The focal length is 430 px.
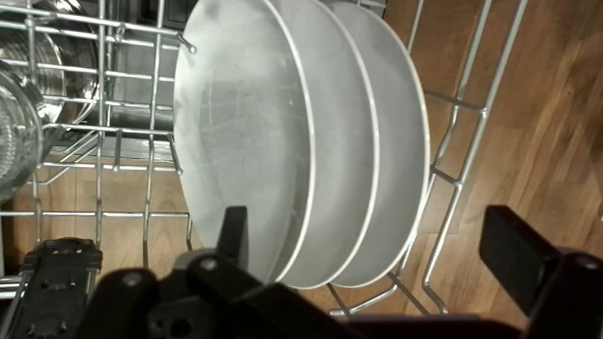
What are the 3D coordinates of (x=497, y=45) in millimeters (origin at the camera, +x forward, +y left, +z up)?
(1143, -505, 321)

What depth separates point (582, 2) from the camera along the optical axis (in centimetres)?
116.9

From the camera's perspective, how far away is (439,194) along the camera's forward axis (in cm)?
126.6

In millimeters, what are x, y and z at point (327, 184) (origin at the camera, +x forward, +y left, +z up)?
(239, -14, -9)

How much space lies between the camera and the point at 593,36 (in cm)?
121.7

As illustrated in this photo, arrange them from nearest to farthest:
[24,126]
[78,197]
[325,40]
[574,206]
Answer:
[24,126], [325,40], [78,197], [574,206]

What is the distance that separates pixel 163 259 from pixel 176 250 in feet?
0.135

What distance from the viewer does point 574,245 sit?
1.511 m

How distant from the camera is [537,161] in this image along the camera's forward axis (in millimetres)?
1324

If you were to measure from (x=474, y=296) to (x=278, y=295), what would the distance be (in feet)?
5.057

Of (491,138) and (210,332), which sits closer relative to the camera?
(210,332)

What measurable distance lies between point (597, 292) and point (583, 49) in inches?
54.15

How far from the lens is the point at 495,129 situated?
124.0 cm

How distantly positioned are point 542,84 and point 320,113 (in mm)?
1200

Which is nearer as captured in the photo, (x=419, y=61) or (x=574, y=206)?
(x=419, y=61)

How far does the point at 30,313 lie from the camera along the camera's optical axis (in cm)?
29.3

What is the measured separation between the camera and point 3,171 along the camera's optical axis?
0.639ft
